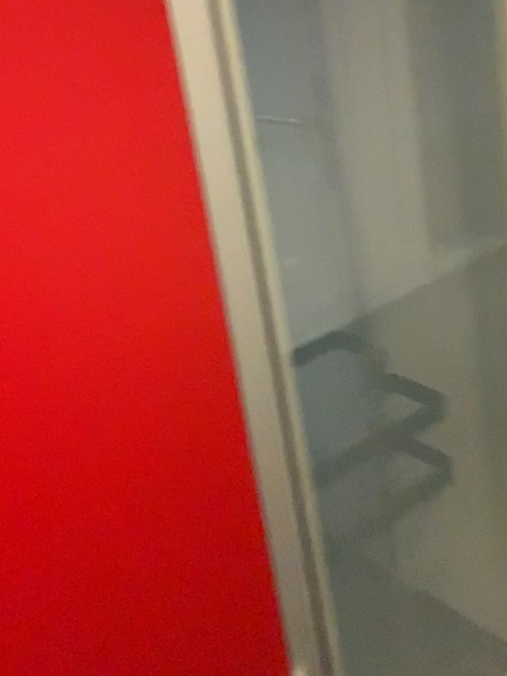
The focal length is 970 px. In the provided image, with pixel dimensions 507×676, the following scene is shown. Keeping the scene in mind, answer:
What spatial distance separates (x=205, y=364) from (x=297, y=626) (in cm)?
44

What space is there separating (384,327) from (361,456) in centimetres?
29

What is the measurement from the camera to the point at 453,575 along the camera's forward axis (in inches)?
61.8

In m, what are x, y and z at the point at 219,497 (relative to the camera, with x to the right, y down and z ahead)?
(-0.04, 0.18, 1.15)

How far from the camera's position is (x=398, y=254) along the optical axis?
5.51ft

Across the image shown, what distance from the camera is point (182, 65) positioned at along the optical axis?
3.16ft

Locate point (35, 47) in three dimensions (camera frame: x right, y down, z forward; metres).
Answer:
(-0.20, -0.27, 0.89)

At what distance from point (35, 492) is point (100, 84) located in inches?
16.2

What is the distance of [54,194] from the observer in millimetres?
933

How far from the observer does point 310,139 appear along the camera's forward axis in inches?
72.9

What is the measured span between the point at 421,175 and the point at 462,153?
0.16 meters

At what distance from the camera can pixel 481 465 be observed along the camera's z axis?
1589 mm

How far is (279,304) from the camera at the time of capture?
1.89 metres

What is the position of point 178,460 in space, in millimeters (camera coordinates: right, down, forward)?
(-82, 134, 1098)

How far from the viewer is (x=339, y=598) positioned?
1.39 metres

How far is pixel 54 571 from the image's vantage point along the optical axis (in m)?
1.05
